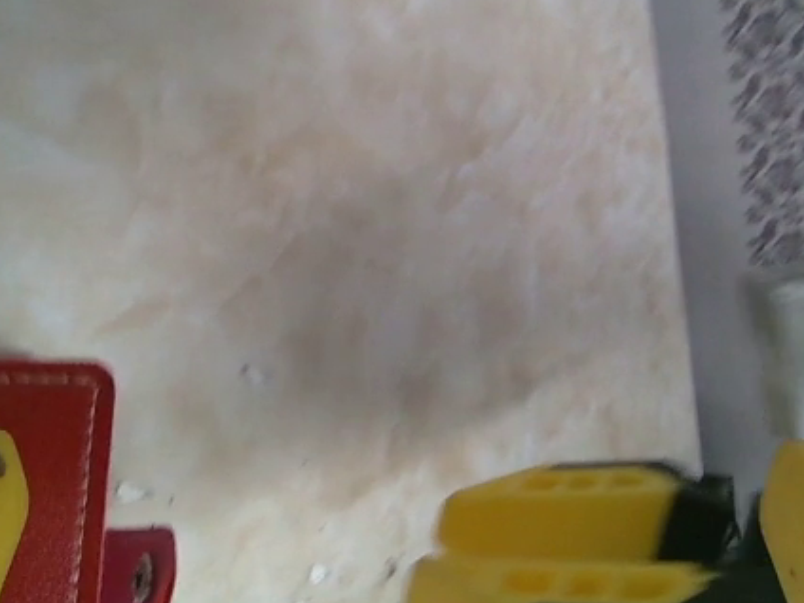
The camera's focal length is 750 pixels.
[INFO] fingertips → the small red leather-like folding wallet: 2.5 inches
